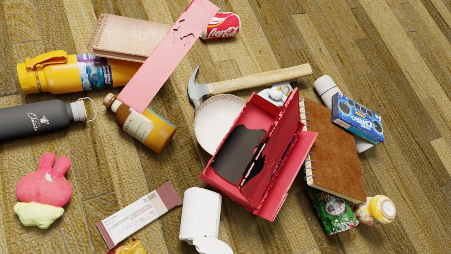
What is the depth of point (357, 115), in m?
0.79
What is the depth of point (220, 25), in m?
0.81
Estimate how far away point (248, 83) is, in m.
0.79
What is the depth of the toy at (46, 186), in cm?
57.8
